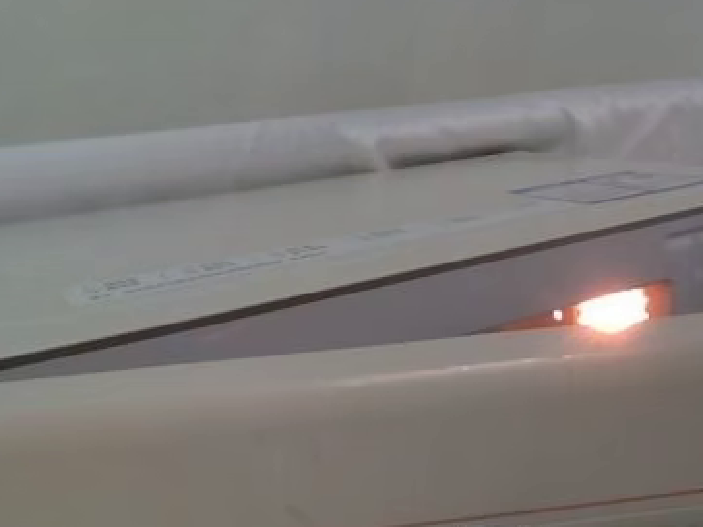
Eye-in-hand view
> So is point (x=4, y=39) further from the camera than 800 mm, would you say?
No.
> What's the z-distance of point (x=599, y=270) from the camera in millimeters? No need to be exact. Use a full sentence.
The depth at point (x=599, y=270) is 307 mm.
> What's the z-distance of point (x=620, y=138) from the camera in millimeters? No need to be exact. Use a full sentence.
Point (x=620, y=138) has a depth from the camera of 644 mm.
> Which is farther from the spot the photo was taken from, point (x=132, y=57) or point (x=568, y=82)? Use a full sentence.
Measured from the camera, the farther of point (x=132, y=57) and point (x=568, y=82) is point (x=568, y=82).
